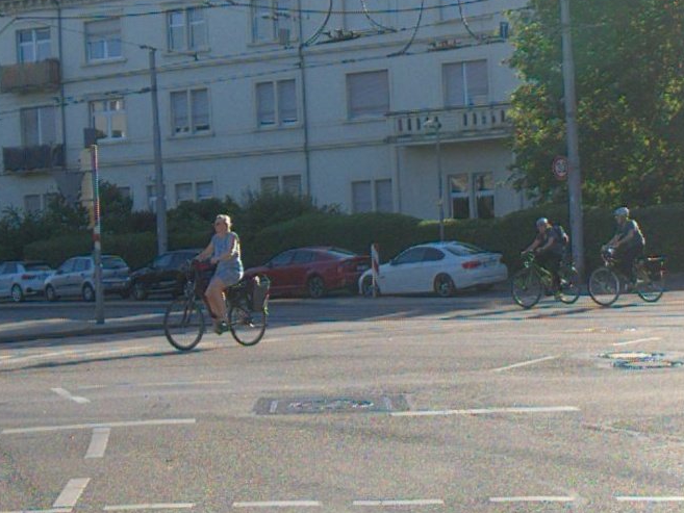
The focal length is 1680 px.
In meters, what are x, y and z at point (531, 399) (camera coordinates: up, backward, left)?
(-1.13, -14.02, -1.57)

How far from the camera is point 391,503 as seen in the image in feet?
30.5

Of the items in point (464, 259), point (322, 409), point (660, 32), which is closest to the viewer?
point (322, 409)

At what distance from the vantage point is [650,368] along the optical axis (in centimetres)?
1616

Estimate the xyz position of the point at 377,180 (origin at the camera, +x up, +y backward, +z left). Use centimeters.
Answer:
(303, -7048, -149)

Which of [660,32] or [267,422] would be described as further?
[660,32]

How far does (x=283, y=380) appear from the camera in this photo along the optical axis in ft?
53.6

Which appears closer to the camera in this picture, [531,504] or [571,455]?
[531,504]

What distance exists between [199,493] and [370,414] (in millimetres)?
3804

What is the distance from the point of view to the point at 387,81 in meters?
70.1

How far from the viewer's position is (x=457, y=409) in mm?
13349

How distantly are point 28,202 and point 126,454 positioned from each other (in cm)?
6889

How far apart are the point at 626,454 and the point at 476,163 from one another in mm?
57821

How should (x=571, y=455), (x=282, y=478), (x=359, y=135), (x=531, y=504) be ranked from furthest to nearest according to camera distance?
(x=359, y=135) > (x=571, y=455) > (x=282, y=478) > (x=531, y=504)

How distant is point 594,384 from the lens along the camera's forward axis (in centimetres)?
1505

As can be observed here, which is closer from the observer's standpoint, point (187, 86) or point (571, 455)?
point (571, 455)

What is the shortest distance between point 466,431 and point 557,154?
32.9 meters

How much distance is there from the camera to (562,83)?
4926cm

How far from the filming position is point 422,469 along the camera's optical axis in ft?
34.1

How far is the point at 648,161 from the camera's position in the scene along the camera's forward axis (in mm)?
49559

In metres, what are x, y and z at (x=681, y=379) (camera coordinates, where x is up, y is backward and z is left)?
(-1.05, -15.23, -3.05)

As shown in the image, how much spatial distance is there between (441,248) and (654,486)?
117 ft

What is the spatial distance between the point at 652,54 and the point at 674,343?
31.1 meters
